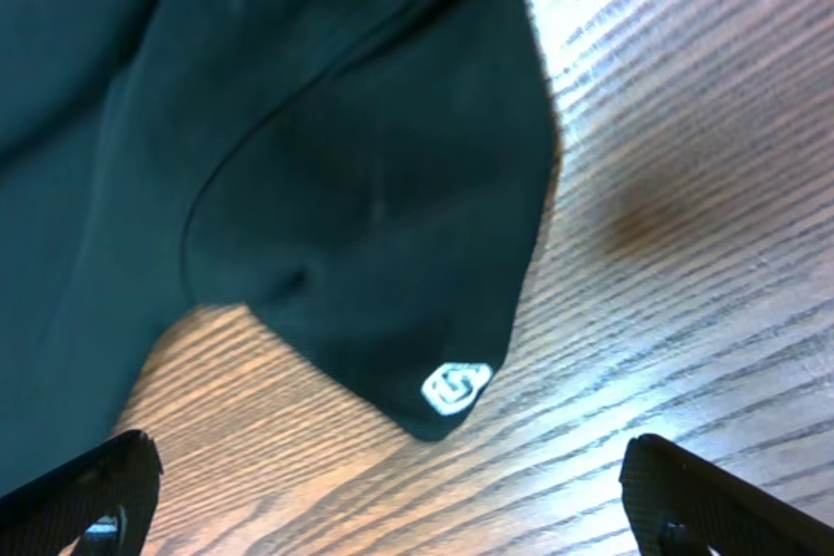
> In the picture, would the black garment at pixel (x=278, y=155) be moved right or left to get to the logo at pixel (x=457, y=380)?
right
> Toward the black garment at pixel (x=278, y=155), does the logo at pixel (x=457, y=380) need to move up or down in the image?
up
